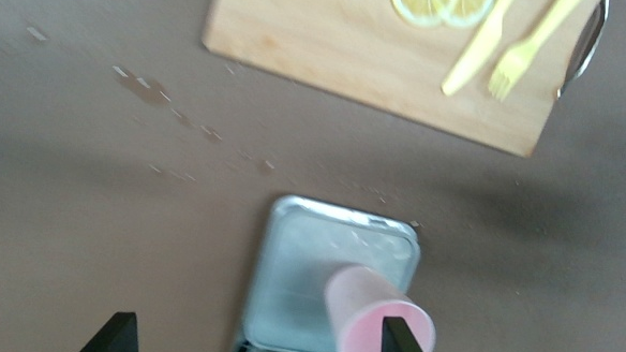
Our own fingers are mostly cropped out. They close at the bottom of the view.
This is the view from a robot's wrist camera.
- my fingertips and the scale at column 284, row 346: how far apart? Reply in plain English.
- The Euclidean distance from the gripper fingertips to the scale at column 284, row 346 is 26.1 cm.
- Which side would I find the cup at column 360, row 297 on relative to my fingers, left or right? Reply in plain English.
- Measured against the claw, the cup at column 360, row 297 lies right.
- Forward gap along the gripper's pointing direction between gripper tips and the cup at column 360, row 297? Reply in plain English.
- The gripper's remaining advance to be level with the cup at column 360, row 297 is 16.2 cm.
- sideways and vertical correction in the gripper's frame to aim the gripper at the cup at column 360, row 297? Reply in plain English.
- Aligning the claw with the cup at column 360, row 297 in the end effector's frame takes 6.9 cm right and 4.4 cm down.
